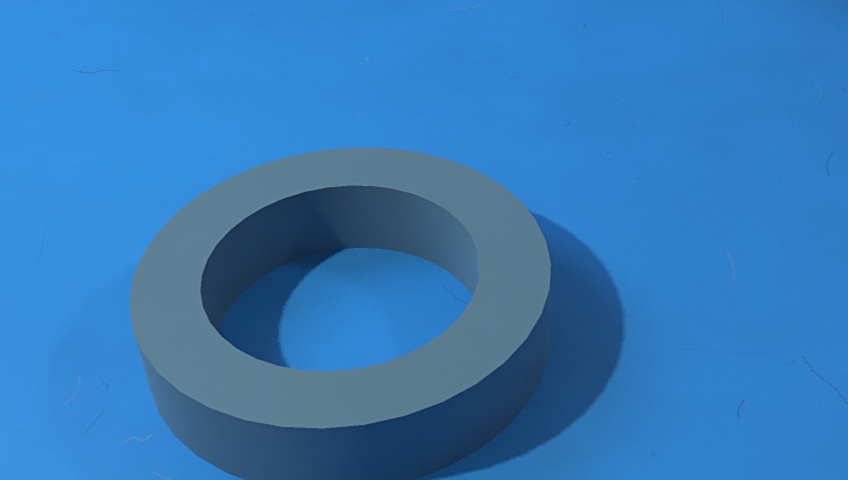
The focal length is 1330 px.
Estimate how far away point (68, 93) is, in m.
0.482
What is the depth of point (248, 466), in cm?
33.2
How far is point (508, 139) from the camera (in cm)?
44.3
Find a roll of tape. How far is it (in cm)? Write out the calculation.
Pixel: (362, 406)
Endpoints: (130, 313), (550, 313)
Apparent size = 550 - 130 = 420 px
Real size ~ 11.1 cm
Depth = focal length * real size / apparent size = 1330 * 11.1 / 420 = 35.1 cm
